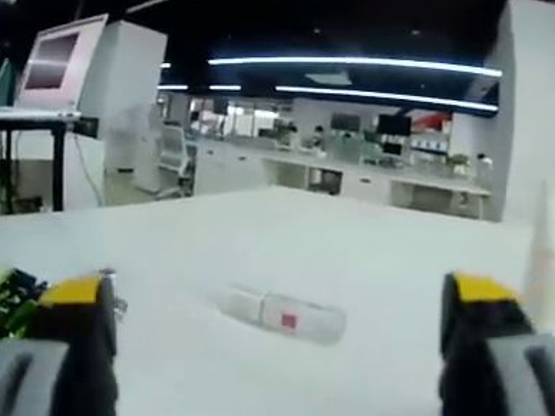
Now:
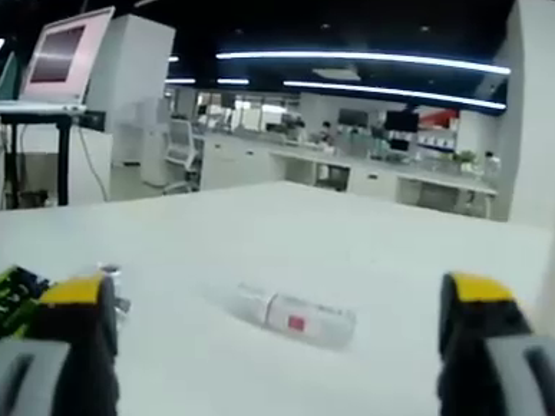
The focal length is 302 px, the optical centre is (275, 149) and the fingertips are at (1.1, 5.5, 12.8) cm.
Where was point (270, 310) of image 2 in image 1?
[263, 309]
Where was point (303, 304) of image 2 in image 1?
[295, 303]
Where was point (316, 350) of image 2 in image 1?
[308, 347]
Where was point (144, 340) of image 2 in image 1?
[142, 341]
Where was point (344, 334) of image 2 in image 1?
[336, 331]
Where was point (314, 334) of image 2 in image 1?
[306, 332]
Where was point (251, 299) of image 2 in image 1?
[244, 298]
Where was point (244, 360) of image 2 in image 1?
[238, 357]
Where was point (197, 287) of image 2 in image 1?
[191, 288]
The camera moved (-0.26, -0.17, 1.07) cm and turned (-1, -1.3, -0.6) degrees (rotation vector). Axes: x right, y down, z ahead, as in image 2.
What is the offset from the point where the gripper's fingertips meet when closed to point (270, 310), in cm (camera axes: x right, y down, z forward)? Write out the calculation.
Match in image 1: (263, 309)
Lens distortion: too large to triangulate
Depth: about 25.3 cm
Right of the camera: about -0.4 cm
Down from the camera: about 15.1 cm
From the fingertips = (right, down, depth) - fingertips = (-0.4, 15.1, 25.3) - (1.1, 5.5, 12.8) = (-1.5, 9.6, 12.5) cm
Would the fingertips close on that exact spot? no
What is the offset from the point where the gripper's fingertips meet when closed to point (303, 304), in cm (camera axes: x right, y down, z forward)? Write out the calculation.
Match in image 1: (295, 303)
Lens distortion: too large to triangulate
Depth: about 25.4 cm
Right of the camera: about 2.6 cm
Down from the camera: about 14.5 cm
From the fingertips = (right, down, depth) - fingertips = (2.6, 14.5, 25.4) - (1.1, 5.5, 12.8) = (1.5, 9.0, 12.6) cm
Would the fingertips close on that exact spot? no
